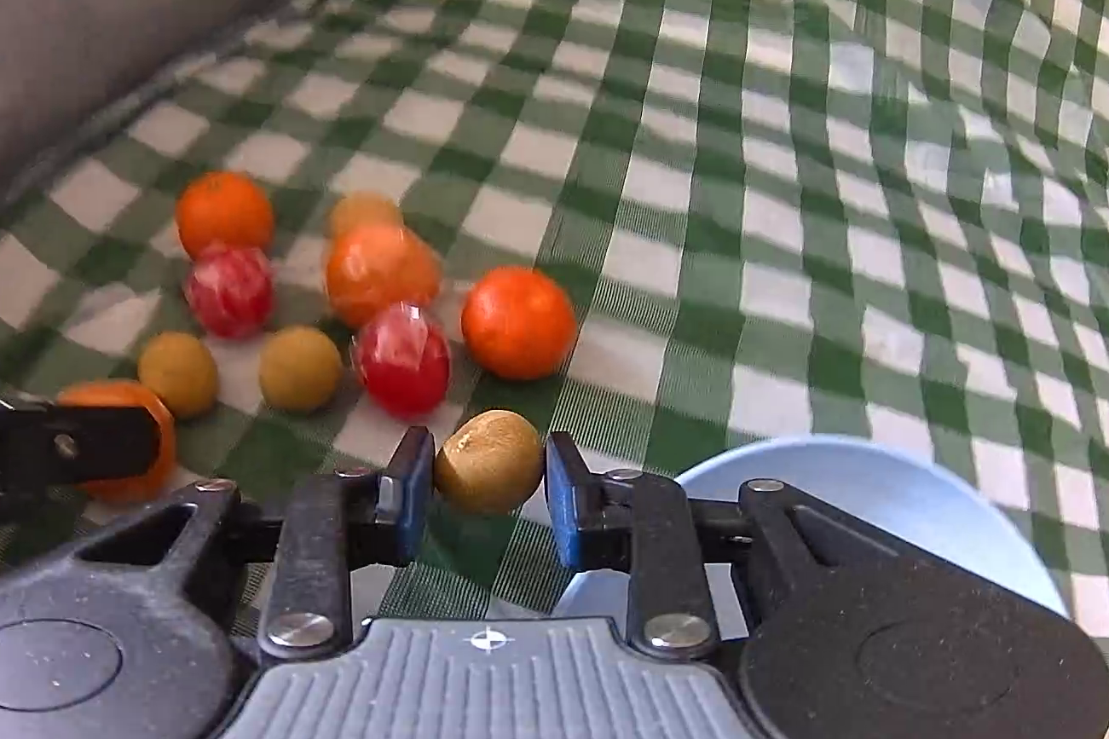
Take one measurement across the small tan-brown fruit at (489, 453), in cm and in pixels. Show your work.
Real span ≈ 2.2 cm
Opposite edges: (485, 514), (492, 410)
Span in pixels = √((492 - 485)² + (514 - 410)²) = 104 px
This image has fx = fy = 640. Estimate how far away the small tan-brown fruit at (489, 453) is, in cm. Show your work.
Distance from the camera = focal length × real span / span in pixels = 640 × 2.2 / 104 = 13.5 cm
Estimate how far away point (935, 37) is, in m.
0.369
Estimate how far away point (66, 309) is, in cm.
20.4
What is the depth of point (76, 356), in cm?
19.2
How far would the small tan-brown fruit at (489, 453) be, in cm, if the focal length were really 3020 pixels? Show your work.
Distance from the camera = focal length × real span / span in pixels = 3020 × 2.2 / 104 = 63.9 cm
